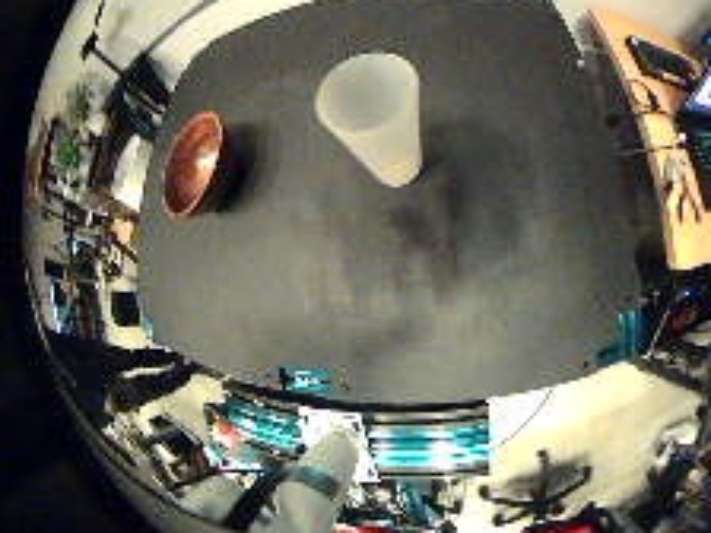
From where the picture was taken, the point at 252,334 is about 429 mm away.
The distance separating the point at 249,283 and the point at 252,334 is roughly 84 mm.
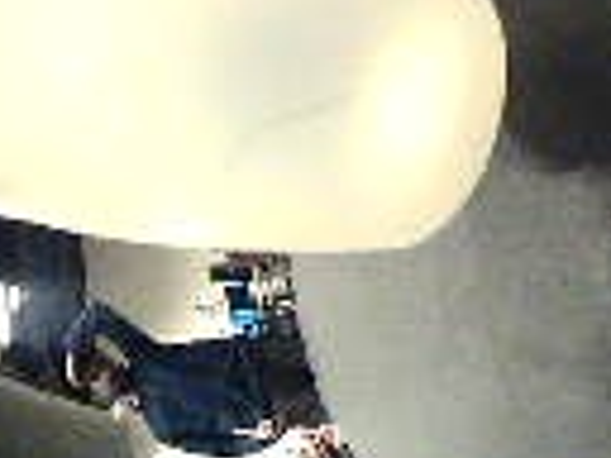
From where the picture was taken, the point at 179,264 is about 6454 mm away.
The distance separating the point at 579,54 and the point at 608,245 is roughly 52 mm.
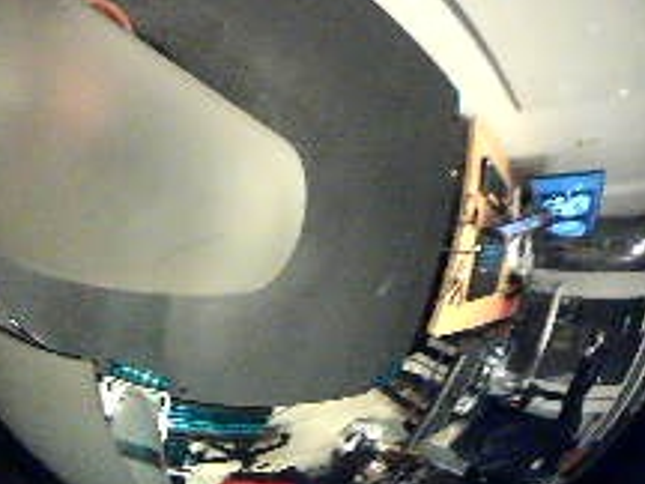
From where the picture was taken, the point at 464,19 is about 321 mm away.
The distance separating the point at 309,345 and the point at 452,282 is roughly 487 mm.
